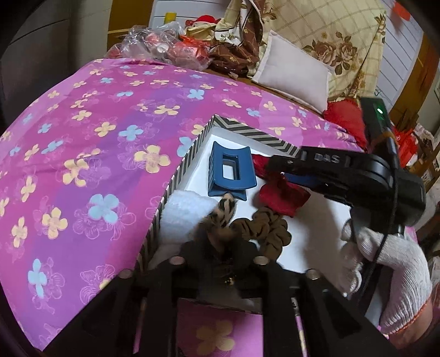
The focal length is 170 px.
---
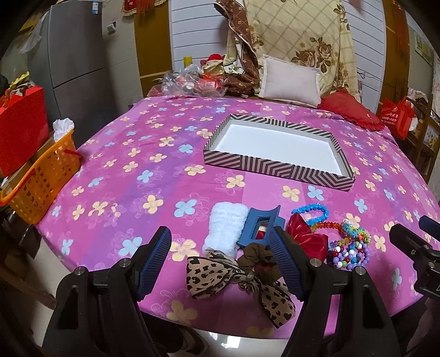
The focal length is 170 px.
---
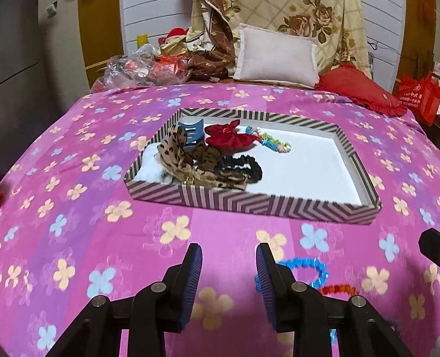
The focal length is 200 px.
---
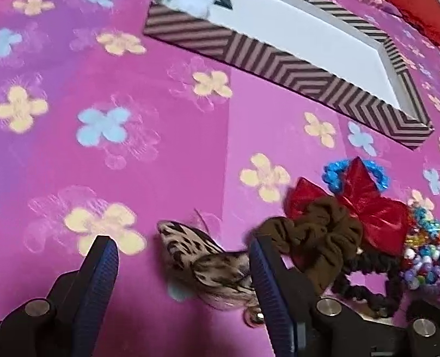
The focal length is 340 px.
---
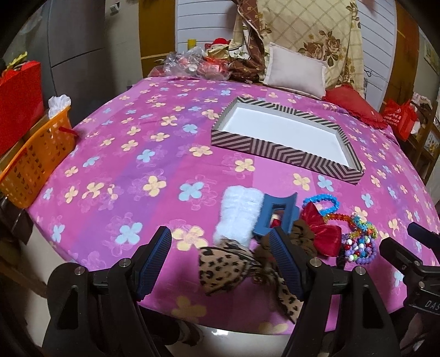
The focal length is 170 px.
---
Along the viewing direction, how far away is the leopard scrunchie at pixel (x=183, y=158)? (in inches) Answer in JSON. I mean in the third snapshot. {"value_in": 10.0}
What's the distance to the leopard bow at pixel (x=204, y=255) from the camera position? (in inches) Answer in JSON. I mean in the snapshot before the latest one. {"value_in": 5.6}
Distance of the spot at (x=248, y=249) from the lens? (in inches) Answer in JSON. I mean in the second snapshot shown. {"value_in": 6.8}
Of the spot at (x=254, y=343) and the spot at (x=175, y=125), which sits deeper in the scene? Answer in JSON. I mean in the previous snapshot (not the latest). {"value": "spot at (x=175, y=125)"}
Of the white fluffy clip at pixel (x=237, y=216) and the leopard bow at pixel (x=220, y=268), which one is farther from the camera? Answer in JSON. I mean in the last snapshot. {"value": "white fluffy clip"}
